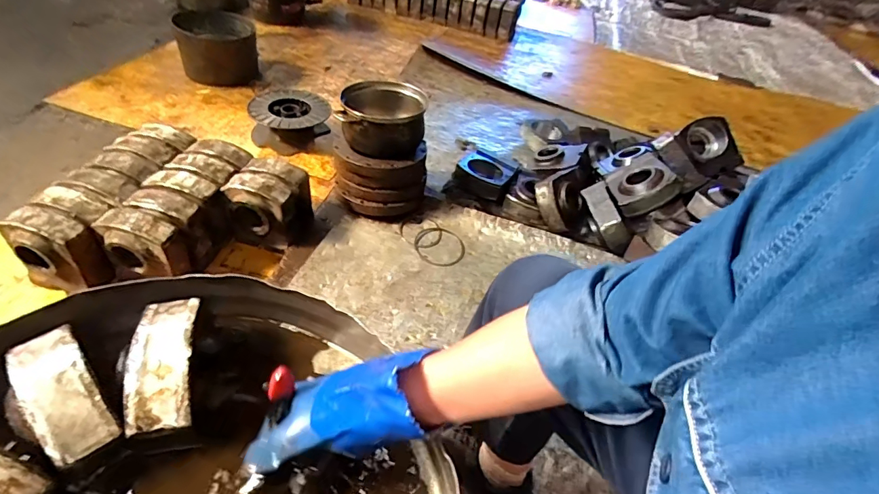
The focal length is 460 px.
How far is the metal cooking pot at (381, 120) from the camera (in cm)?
121.2
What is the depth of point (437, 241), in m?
1.246
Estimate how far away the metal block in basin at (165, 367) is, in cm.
51.2
